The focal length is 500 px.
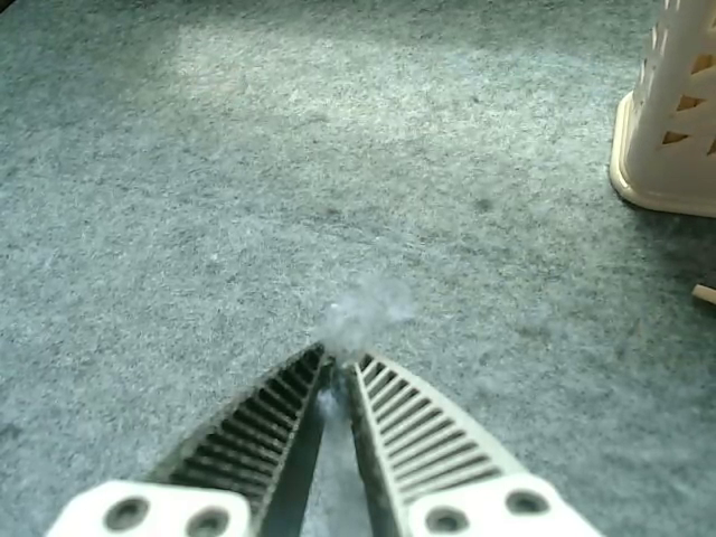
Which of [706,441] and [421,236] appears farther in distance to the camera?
[421,236]

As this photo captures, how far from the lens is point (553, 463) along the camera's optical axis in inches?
6.47

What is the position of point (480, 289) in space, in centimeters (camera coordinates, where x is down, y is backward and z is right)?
(0.8, -20.1, 4.9)

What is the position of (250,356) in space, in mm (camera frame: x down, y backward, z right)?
(36, -204, -44)

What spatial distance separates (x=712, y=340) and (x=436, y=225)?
10.9cm

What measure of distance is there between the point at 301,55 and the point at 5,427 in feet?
0.803

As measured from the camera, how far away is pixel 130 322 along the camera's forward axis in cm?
22.3

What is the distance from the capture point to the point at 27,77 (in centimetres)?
34.9

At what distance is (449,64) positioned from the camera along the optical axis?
0.278 metres

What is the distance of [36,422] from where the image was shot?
0.204 m

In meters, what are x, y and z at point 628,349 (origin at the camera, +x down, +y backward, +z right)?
(0.029, -0.179, 0.095)

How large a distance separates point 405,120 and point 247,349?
0.462ft

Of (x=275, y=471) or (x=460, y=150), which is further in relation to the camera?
(x=460, y=150)

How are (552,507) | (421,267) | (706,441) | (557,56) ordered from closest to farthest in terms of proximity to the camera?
1. (552,507)
2. (706,441)
3. (421,267)
4. (557,56)

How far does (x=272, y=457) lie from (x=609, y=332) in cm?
14.0

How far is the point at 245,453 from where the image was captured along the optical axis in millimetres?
91

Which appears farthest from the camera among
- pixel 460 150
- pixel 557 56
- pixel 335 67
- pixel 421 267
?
pixel 335 67

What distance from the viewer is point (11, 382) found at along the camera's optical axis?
0.711 feet

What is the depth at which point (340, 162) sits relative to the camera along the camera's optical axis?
25.2cm

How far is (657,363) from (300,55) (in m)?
0.250

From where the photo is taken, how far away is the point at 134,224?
0.835 ft

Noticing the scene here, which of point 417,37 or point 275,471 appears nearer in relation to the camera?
point 275,471

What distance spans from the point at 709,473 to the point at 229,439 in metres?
0.148
